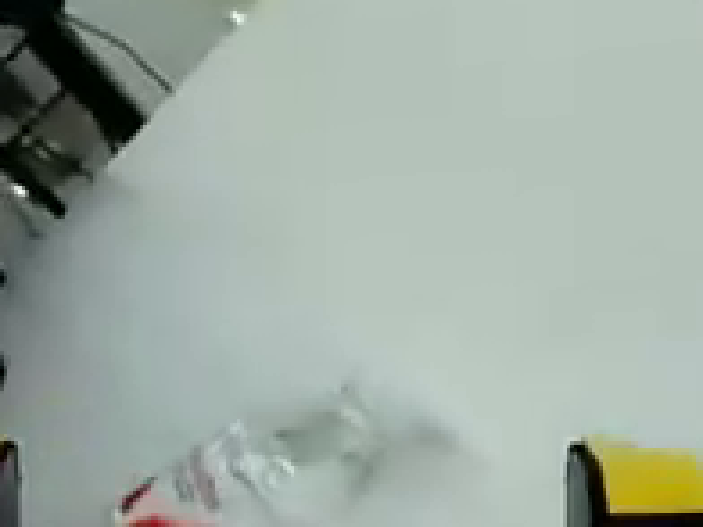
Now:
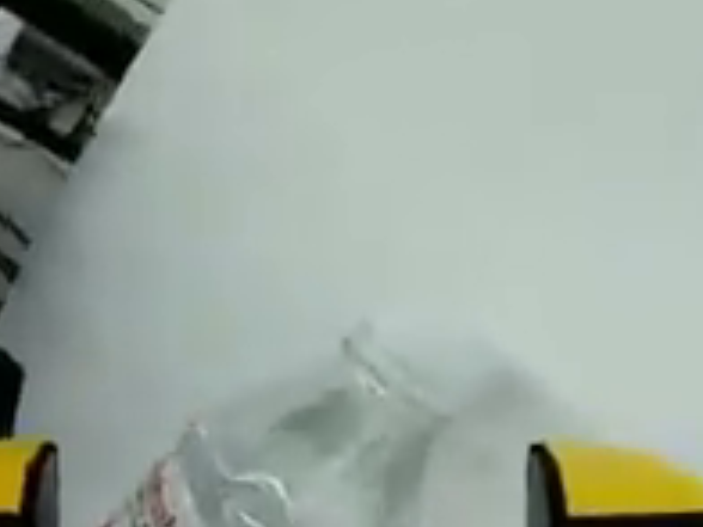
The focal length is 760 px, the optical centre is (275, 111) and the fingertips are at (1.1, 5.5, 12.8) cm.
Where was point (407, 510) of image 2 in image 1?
[357, 511]
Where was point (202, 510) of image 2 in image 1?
[238, 475]
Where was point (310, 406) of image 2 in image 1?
[295, 426]
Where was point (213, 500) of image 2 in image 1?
[247, 469]
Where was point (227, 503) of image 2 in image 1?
[259, 472]
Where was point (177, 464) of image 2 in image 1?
[217, 444]
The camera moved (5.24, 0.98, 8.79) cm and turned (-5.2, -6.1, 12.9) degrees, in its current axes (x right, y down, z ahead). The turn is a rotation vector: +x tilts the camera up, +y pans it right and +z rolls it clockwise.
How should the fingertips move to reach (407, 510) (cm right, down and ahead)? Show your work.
In image 1: (357, 511)
Lens distortion: too large to triangulate
Estimated depth ~ 15.9 cm
Right of the camera ~ 3.1 cm
Down from the camera ~ 9.4 cm
Offset = (right, down, depth) - fingertips = (3.1, 9.4, 15.9) - (1.1, 5.5, 12.8) = (2.0, 3.9, 3.1) cm
Between the fingers? no
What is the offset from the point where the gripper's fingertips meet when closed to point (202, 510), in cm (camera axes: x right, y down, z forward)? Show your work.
In image 1: (238, 475)
Lens distortion: too large to triangulate
Estimated depth ~ 14.9 cm
Right of the camera ~ -1.6 cm
Down from the camera ~ 8.8 cm
Offset = (right, down, depth) - fingertips = (-1.6, 8.8, 14.9) - (1.1, 5.5, 12.8) = (-2.7, 3.3, 2.1) cm
Between the fingers? no
